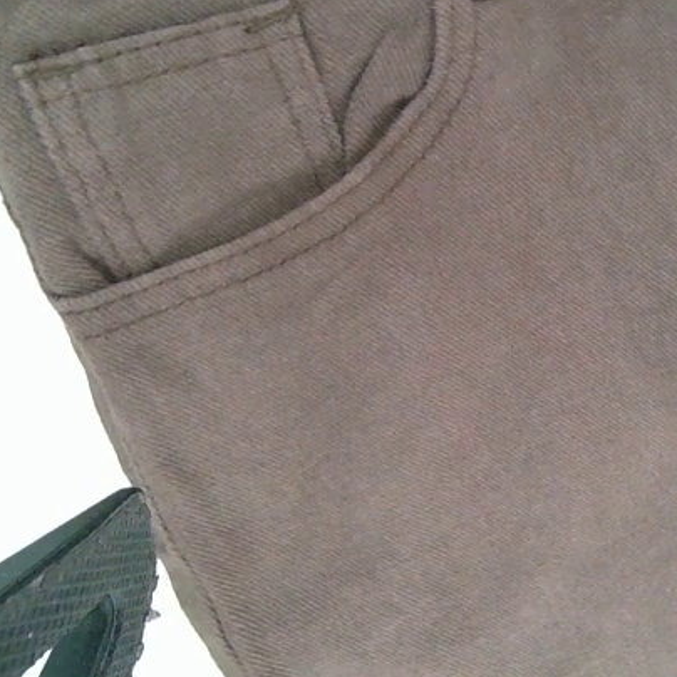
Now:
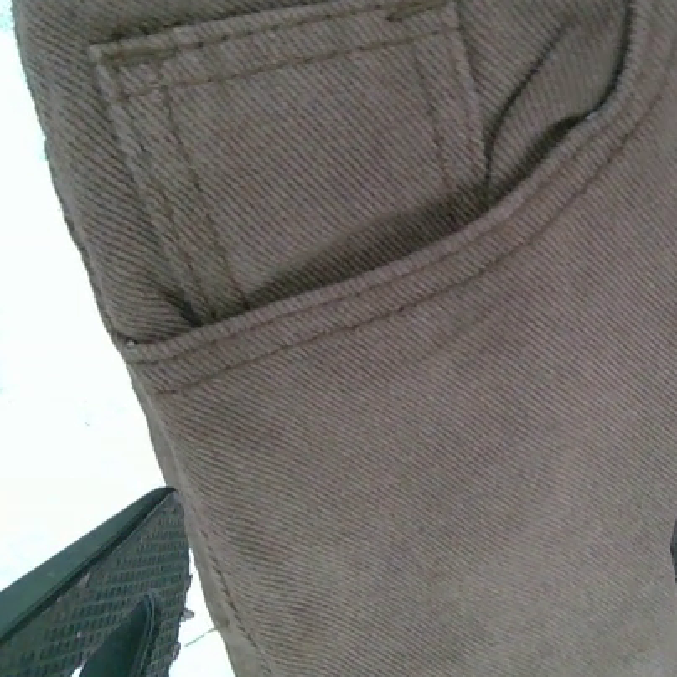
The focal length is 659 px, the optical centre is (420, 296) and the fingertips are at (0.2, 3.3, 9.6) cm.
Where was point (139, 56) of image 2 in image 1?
[53, 71]
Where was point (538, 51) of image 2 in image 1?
[368, 47]
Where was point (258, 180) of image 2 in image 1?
[154, 161]
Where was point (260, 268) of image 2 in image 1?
[163, 233]
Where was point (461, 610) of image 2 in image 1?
[371, 531]
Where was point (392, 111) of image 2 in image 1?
[256, 101]
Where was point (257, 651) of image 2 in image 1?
[191, 570]
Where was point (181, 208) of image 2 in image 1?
[94, 187]
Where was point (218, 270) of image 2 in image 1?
[129, 236]
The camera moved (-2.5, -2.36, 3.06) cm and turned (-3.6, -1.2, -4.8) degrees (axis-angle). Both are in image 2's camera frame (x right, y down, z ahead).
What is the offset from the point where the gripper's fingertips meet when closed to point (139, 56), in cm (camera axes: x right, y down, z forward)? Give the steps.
Same point in image 1: (53, 71)
Lens distortion: small
With the camera's turn undone = (53, 71) rotated by (3.6, 1.2, 4.8) degrees = (84, -4)
Disparity in y = -4 - 56 = -60 px
Pixels from centre = -4 - 296 = -300 px
Depth = (focal length * move down - pixels from centre * move ahead) / disparity = (659 * (-2.36) - (-300) * 3.06) / (-60) = (-1555.24 - (-918)) / (-60) = -637.24 / (-60) = 10.6 cm
Right of the camera = (x - centre x) * depth / focal length = (139 - 420) * 10.6 / 659 = -4.5 cm
Down from the camera = (y - centre y) * depth / focal length = (56 - 296) * 10.6 / 659 = -3.9 cm
Offset = (right, down, depth) - fingertips = (-4.5, -3.9, 10.6) - (0.2, 3.3, 9.6) = (-4.7, -7.2, 1.0) cm
Between the fingers? no
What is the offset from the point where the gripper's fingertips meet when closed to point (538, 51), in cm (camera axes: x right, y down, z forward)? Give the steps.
Same point in image 1: (368, 47)
Lens distortion: small
With the camera's turn undone = (368, 47) rotated by (3.6, 1.2, 4.8) degrees = (404, -4)
Disparity in x = 404 - 538 = -134 px
Pixels from centre = 404 - 420 = -16 px
Depth = (focal length * move right - pixels from centre * move ahead) / disparity = (659 * (-2.5) - (-16) * 3.06) / (-134) = (-1647.5 - (-48.96)) / (-134) = -1598.54 / (-134) = 11.9 cm
Right of the camera = (x - centre x) * depth / focal length = (538 - 420) * 11.9 / 659 = 2.1 cm
Down from the camera = (y - centre y) * depth / focal length = (51 - 296) * 11.9 / 659 = -4.4 cm
Offset = (right, down, depth) - fingertips = (2.1, -4.4, 11.9) - (0.2, 3.3, 9.6) = (1.9, -7.7, 2.3) cm
Between the fingers? no
